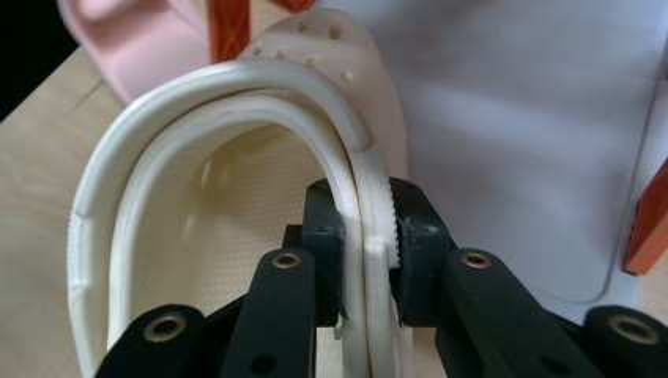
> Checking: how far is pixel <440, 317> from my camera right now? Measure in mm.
77
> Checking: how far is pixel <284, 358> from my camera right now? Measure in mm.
48
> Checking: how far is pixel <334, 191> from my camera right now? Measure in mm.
86
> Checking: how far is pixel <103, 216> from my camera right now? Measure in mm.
97
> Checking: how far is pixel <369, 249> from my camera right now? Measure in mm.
80
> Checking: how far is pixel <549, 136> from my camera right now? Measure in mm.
174
